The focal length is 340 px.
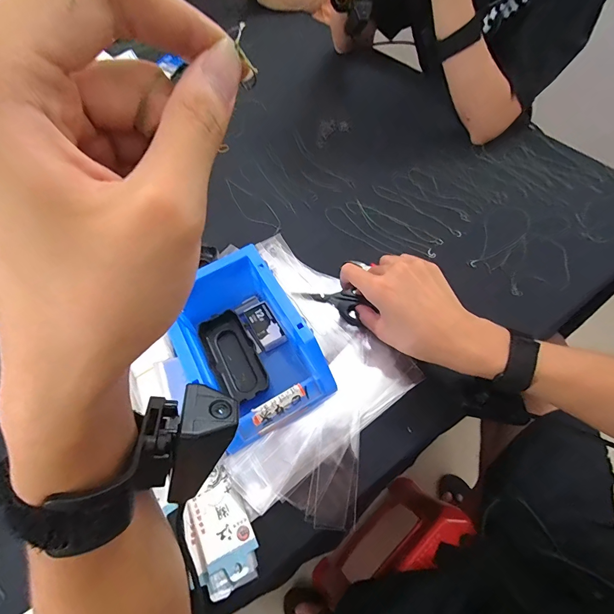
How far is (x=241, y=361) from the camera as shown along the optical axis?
1.324 feet

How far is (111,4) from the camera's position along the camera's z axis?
98mm

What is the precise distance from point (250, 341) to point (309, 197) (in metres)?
0.268

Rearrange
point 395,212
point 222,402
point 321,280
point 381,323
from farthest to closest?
point 395,212, point 321,280, point 381,323, point 222,402

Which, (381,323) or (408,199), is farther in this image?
(408,199)

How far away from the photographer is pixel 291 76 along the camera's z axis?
752 millimetres

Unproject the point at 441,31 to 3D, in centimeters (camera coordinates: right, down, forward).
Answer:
(19.7, -40.2, 49.9)

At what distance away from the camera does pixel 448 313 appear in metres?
0.327

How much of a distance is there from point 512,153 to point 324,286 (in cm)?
42.7

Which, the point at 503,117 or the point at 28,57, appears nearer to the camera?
the point at 28,57

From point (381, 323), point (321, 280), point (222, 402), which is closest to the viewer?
point (222, 402)

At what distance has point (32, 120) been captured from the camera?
0.293 ft

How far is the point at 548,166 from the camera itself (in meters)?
0.562

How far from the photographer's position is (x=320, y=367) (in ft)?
1.131

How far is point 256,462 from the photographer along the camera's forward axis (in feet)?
1.110

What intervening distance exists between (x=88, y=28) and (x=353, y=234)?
17.12 inches

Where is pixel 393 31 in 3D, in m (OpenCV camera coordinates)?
(0.213, -0.680, 0.845)

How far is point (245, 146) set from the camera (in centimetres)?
63.4

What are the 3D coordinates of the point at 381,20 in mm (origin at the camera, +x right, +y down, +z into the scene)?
(184, -711, 847)

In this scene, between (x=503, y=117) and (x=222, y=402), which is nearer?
(x=222, y=402)

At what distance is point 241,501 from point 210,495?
0.031 meters

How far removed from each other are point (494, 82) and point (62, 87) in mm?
620

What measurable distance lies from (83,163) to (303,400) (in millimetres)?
290
